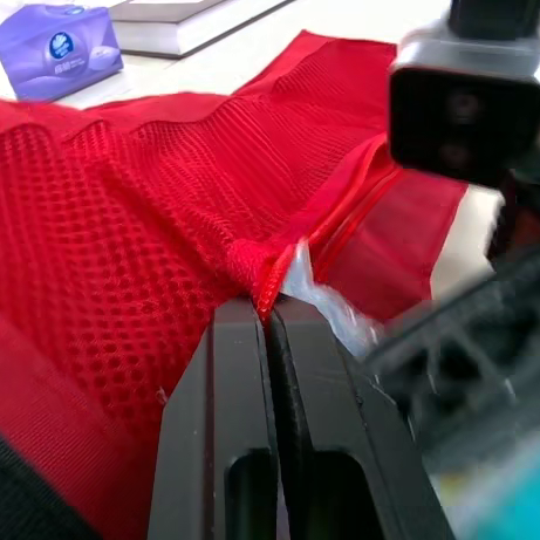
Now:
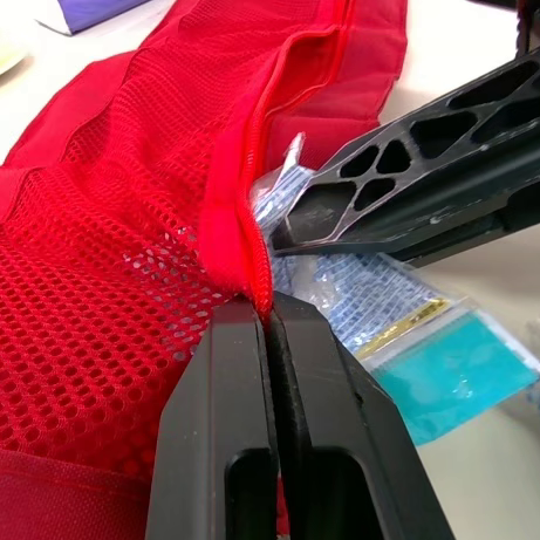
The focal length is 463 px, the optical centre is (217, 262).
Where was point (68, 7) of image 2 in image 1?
[22, 89]
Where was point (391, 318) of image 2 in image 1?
hidden
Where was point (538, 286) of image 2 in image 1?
hidden
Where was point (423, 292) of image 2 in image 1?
hidden
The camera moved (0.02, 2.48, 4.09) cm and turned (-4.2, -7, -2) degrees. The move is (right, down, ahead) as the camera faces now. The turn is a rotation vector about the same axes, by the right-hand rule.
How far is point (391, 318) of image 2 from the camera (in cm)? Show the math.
Same point in image 1: hidden, so can't triangulate
Estimated depth: about 10.0 cm
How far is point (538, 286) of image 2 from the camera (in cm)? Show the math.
Same point in image 1: hidden, so can't triangulate
Estimated depth: about 12.7 cm
